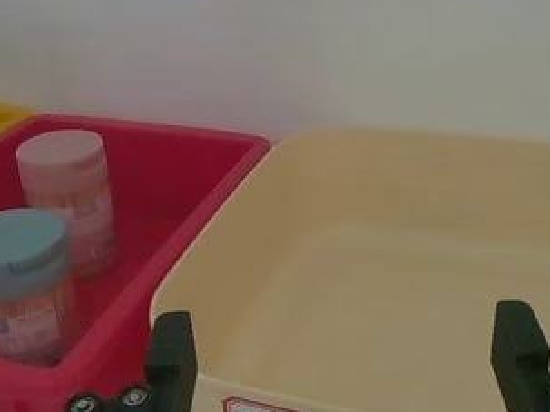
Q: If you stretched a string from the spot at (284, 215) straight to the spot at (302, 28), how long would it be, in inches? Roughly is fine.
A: approx 5 in
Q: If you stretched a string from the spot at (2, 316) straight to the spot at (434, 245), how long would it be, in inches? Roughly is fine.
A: approx 10 in
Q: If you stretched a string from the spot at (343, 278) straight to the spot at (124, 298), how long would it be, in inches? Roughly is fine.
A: approx 7 in
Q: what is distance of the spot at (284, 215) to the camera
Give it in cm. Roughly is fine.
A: About 44 cm from the camera.
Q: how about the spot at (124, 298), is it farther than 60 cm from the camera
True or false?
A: False
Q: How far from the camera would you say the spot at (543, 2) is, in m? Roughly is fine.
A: About 0.39 m.
